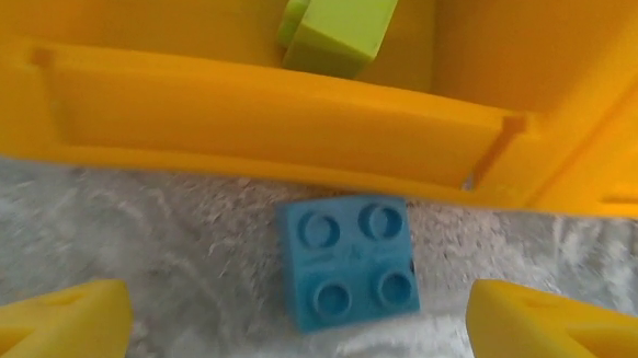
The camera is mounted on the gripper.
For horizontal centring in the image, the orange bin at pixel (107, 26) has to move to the right.
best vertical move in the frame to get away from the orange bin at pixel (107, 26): down
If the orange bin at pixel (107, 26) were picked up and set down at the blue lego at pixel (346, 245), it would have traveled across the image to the right.
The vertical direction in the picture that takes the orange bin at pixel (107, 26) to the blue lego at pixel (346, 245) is down.
